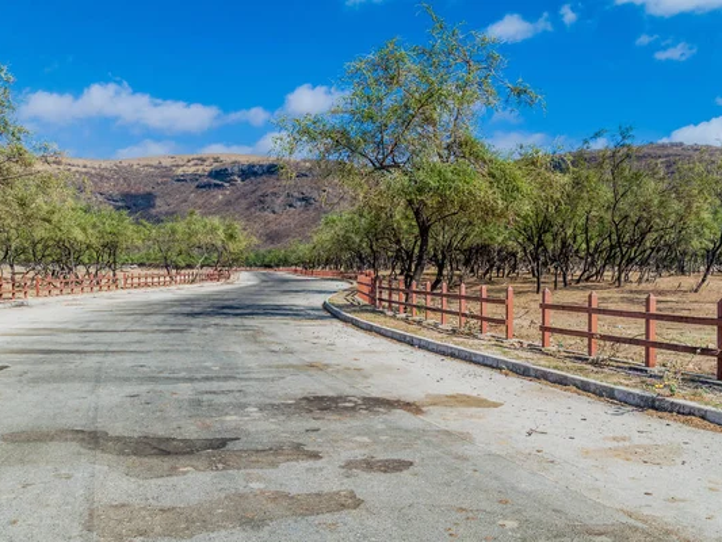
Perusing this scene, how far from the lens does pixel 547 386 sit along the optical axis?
9890mm

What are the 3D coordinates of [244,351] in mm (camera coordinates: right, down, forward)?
(-2289, 1583, 13232)

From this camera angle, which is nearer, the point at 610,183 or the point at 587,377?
the point at 587,377

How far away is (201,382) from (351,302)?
20.2m

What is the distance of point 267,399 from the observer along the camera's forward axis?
836cm

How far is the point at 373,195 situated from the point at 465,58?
5.22m

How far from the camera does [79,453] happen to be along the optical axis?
571 centimetres

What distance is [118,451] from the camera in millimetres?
5781

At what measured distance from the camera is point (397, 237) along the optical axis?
3902 centimetres

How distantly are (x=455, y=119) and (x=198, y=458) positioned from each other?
18190mm

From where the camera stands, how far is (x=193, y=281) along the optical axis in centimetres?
6756

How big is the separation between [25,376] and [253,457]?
5.76 m

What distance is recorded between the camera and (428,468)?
5.52 m

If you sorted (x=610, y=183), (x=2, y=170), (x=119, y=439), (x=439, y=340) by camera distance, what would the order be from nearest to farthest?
(x=119, y=439)
(x=439, y=340)
(x=2, y=170)
(x=610, y=183)

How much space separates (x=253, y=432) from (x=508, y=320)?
912cm

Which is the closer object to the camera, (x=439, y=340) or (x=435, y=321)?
(x=439, y=340)

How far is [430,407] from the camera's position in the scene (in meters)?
8.18

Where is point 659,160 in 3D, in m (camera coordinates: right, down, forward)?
(18.00, -6.67, 41.20)

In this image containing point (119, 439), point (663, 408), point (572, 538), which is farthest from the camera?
point (663, 408)

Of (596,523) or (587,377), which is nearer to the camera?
(596,523)

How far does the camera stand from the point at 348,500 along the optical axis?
15.4ft

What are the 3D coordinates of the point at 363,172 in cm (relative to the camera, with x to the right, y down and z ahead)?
(9, -329, 2266)

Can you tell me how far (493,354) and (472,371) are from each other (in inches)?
47.4
